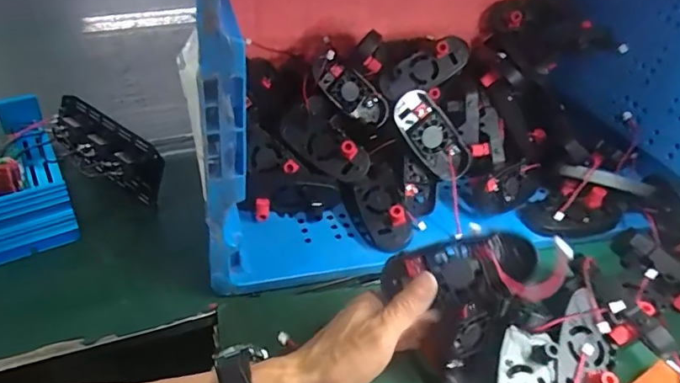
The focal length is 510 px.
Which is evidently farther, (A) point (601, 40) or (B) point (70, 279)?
(A) point (601, 40)

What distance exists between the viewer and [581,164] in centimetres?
62.5

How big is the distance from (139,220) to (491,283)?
1.296 feet

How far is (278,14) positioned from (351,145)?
0.699ft

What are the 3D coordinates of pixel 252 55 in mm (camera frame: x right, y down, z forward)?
(-121, -186, 676)

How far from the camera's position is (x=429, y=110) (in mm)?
586

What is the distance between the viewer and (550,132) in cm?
73.4

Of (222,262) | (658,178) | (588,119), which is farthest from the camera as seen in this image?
(588,119)

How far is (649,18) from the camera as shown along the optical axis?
65.1 cm

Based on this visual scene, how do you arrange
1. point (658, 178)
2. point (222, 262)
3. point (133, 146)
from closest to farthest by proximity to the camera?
1. point (222, 262)
2. point (133, 146)
3. point (658, 178)

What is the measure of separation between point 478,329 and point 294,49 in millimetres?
432

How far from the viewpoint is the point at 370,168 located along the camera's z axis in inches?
23.58

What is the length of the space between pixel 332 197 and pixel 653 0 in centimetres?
44.8

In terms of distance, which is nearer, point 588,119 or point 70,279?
point 70,279

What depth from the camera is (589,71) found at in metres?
0.729

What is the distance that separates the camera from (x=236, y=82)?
0.364 meters

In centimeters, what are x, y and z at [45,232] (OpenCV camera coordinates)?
(-32.3, 4.5, 52.6)

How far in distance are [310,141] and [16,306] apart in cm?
36.1

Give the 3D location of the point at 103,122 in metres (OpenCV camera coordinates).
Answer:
(-0.293, -0.086, 0.597)

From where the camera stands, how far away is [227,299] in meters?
0.513

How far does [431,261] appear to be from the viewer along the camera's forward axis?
1.363 feet

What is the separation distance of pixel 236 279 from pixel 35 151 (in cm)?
32.8

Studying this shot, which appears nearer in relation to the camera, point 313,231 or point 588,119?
point 313,231
